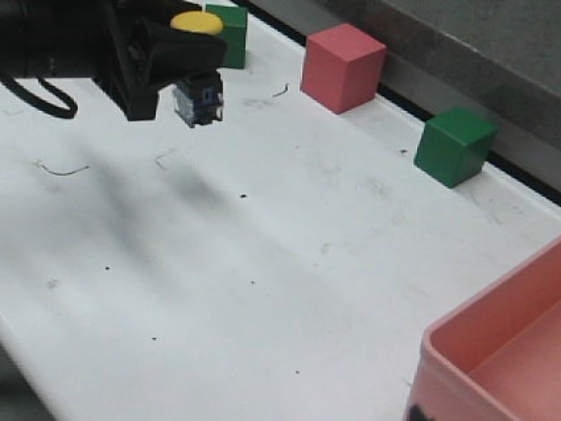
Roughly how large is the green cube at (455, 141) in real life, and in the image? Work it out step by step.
Real size ≈ 6.7 cm
Edges: (437, 178), (470, 112)
Size in the image = √((470 − 437)² + (178 − 112)²) = 74 px
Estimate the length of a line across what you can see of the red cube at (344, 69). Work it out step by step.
Real size ≈ 8.1 cm
Edges: (305, 59), (379, 78)
Size in the image = √((379 − 305)² + (78 − 59)²) = 76 px
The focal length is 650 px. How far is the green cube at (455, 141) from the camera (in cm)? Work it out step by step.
Distance from the camera = focal length × real size ÷ size in the image = 650 × 6.7 ÷ 74 = 58.9 cm
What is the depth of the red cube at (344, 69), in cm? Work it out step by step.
Distance from the camera = focal length × real size ÷ size in the image = 650 × 8.1 ÷ 76 = 69.3 cm
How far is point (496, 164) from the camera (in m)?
0.651
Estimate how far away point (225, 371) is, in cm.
46.8
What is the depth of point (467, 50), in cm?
61.5
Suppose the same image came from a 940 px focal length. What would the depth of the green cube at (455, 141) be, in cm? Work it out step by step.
Distance from the camera = focal length × real size ÷ size in the image = 940 × 6.7 ÷ 74 = 85.1 cm
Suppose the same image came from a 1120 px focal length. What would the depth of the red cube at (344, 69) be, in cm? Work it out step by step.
Distance from the camera = focal length × real size ÷ size in the image = 1120 × 8.1 ÷ 76 = 119.4 cm
